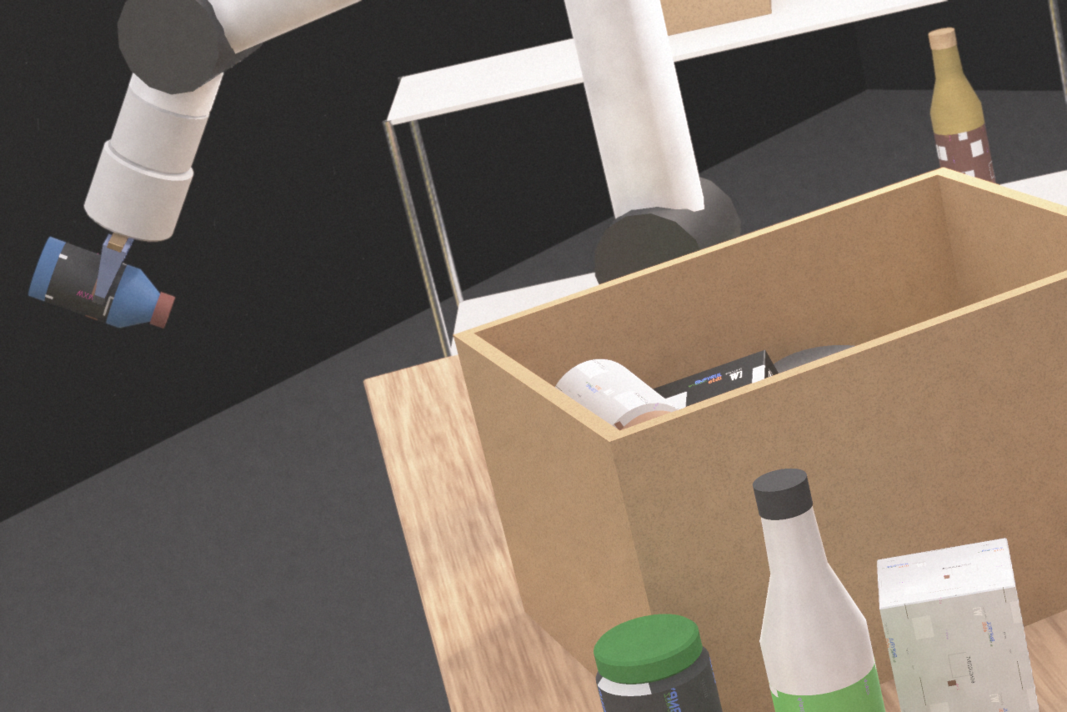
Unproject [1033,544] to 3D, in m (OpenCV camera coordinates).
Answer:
(0.324, 0.122, 1.644)

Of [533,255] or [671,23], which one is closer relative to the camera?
[671,23]

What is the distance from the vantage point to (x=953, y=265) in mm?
1911

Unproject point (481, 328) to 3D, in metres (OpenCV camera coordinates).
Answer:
(-0.037, -0.019, 1.794)

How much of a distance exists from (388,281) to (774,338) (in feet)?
11.137

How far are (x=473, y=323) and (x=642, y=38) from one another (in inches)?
45.04

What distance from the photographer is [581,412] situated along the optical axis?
1.583 metres

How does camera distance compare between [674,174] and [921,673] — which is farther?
[674,174]

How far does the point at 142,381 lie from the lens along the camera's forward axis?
4849 millimetres

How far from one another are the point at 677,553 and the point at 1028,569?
0.251m

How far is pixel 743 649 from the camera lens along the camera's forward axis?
1.587 meters

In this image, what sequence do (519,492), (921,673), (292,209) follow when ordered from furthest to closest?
(292,209) → (519,492) → (921,673)

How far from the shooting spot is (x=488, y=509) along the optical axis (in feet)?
6.801

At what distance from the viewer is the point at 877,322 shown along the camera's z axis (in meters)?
1.900

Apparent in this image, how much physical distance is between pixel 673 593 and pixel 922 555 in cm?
15.4

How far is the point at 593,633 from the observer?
170.1 cm

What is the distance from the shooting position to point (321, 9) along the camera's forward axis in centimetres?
210.1
